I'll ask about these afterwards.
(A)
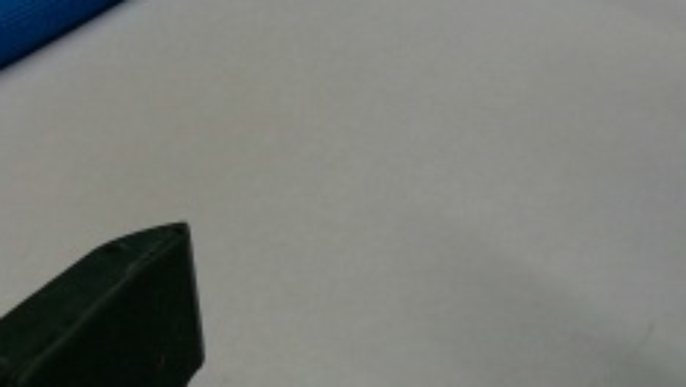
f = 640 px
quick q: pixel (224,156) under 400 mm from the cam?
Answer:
Yes.
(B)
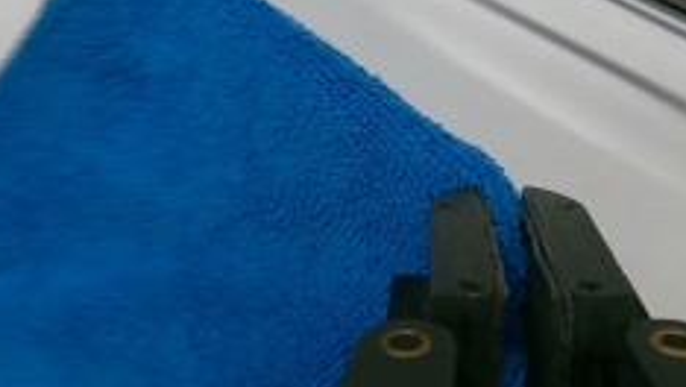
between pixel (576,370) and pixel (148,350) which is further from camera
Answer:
pixel (148,350)
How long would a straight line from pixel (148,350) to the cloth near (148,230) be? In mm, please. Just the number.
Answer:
29
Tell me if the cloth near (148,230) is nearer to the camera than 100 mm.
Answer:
No.
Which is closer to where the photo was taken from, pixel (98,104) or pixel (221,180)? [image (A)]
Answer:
pixel (221,180)
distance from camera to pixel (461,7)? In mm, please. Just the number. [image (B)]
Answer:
185
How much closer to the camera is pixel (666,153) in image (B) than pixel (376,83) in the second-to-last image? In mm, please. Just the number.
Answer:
75
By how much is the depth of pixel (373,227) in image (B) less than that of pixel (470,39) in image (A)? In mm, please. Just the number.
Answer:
99
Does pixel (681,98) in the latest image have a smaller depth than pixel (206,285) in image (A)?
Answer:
Yes.
